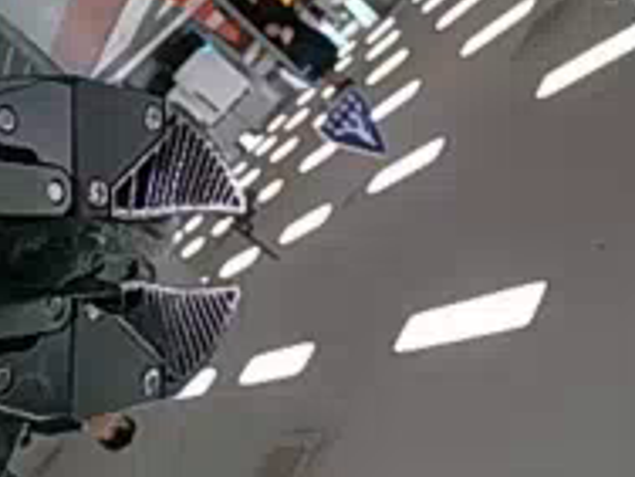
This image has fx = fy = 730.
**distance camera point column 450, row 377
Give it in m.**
3.617 m

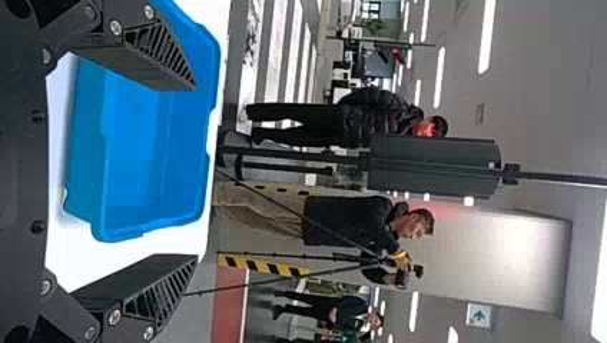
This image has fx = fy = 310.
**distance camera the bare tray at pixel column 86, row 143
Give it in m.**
0.343 m

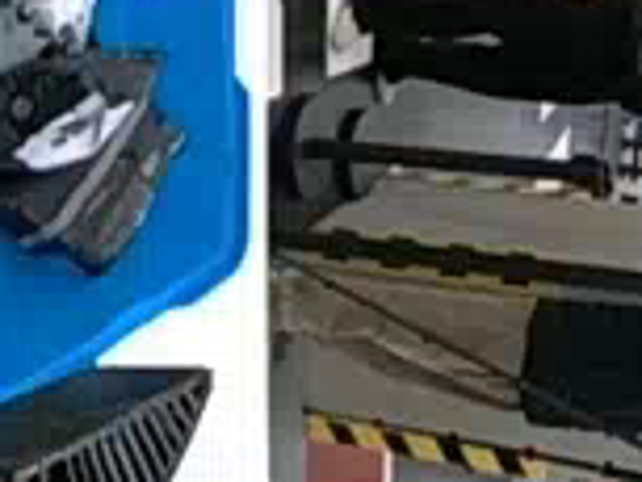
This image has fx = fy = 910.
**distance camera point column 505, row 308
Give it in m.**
2.405 m

